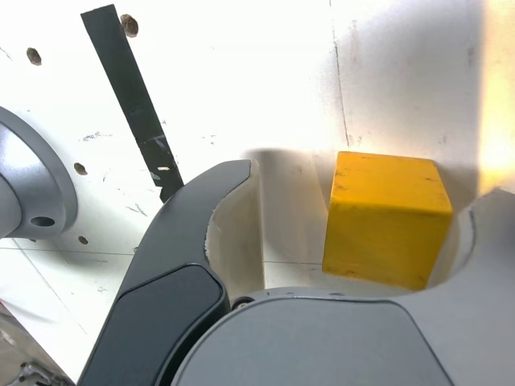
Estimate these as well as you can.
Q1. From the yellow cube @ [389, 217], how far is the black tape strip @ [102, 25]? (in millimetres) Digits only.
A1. 150

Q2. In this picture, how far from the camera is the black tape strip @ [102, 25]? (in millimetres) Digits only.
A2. 144

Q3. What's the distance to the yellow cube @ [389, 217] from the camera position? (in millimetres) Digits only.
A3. 109

